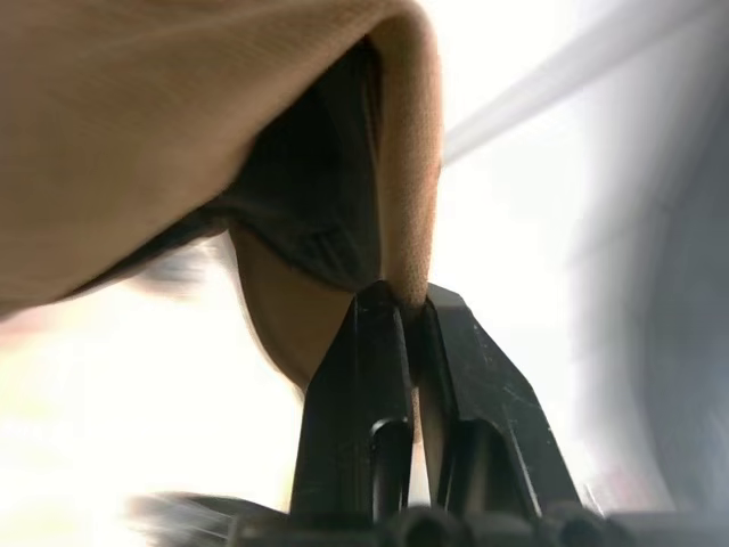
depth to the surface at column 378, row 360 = 7 cm
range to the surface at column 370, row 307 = 8 cm
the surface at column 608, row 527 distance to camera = 5 cm
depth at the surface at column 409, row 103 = 7 cm
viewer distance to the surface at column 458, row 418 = 6 cm
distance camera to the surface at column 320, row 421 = 6 cm
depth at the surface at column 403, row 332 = 8 cm
